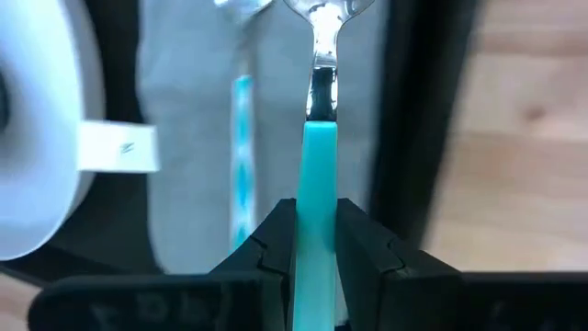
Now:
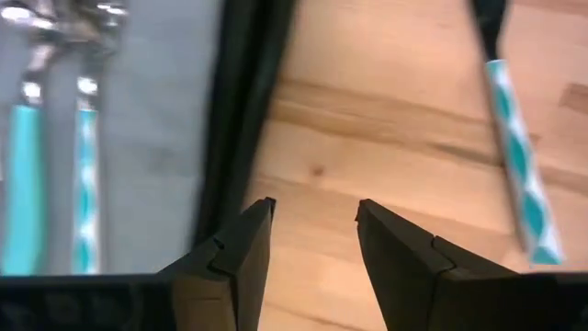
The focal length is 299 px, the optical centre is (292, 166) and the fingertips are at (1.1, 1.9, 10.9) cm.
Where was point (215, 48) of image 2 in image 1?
out of view
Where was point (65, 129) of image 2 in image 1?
[221, 105]
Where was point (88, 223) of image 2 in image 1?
[246, 207]
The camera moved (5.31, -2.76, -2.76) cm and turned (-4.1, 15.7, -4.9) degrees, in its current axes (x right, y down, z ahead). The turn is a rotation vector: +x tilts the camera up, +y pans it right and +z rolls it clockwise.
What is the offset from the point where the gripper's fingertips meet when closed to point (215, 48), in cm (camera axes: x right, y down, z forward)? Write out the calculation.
Match in image 1: out of view, so can't triangulate
Depth ≈ 15.8 cm
Right of the camera = (x − centre x) × depth ÷ focal length = (215 − 292) × 15.8 ÷ 299 = -4.1 cm
Down from the camera = (y − centre y) × depth ÷ focal length = (48 − 166) × 15.8 ÷ 299 = -6.2 cm
Offset = (right, down, depth) − fingertips = (-4.1, -6.2, 15.8) − (1.1, 1.9, 10.9) = (-5.2, -8.1, 4.9) cm
Between the fingers? no
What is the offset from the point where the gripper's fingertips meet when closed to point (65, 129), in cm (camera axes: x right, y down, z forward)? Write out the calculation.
Match in image 1: (221, 105)
Lens distortion: small
With the camera's turn undone = (221, 105) rotated by (4.1, -15.7, 4.9) degrees = (131, 64)
Shift in x = 131 − 65 = 66 px
Pixels from centre = 131 − 292 = -161 px
Depth = (focal length × move right − pixels from centre × move ahead) ÷ shift = (299 × 5.31 − (-161) × (-2.76)) ÷ 66 = (1587.69 − 444.36) ÷ 66 = 1143.33 ÷ 66 = 17.3 cm
Right of the camera = (x − centre x) × depth ÷ focal length = (65 − 292) × 17.3 ÷ 299 = -13.1 cm
Down from the camera = (y − centre y) × depth ÷ focal length = (129 − 166) × 17.3 ÷ 299 = -2.1 cm
Offset = (right, down, depth) − fingertips = (-13.1, -2.1, 17.3) − (1.1, 1.9, 10.9) = (-14.2, -4.0, 6.4) cm
Between the fingers? no
